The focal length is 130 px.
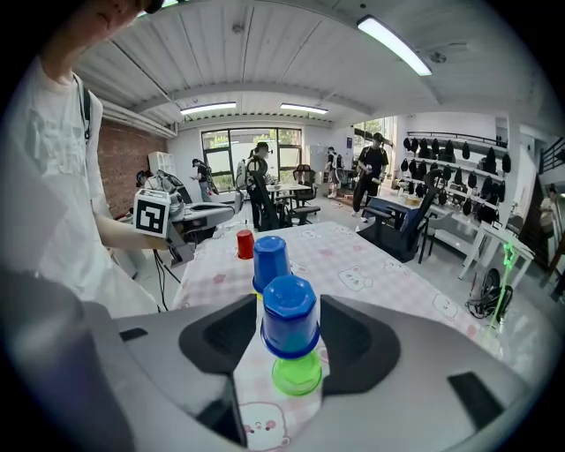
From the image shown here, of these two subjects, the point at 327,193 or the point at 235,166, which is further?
the point at 327,193

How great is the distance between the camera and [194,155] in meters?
3.50

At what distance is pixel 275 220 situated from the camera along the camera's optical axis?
113.1cm

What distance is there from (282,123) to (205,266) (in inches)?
205.10

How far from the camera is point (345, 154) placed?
4.82m

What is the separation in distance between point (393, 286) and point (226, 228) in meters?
2.88

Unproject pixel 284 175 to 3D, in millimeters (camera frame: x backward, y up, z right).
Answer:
(-4749, 2046, -27)

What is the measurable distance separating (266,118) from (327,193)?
340.1cm

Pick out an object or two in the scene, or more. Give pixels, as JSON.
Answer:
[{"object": "upturned blue plastic cup", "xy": [290, 319]}, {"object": "upturned green plastic cup", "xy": [297, 375]}]

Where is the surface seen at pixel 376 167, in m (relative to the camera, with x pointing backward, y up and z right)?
(-2.169, 1.230, 1.776)

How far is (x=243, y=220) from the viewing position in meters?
3.07

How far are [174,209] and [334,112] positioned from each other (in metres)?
5.02

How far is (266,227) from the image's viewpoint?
126.5 centimetres

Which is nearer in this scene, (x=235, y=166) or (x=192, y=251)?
(x=192, y=251)

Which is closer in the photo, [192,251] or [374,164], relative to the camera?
[192,251]

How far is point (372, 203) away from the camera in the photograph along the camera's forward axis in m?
1.87

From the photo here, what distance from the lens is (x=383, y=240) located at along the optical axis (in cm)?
108.5

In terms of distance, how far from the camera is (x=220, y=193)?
4.21 m
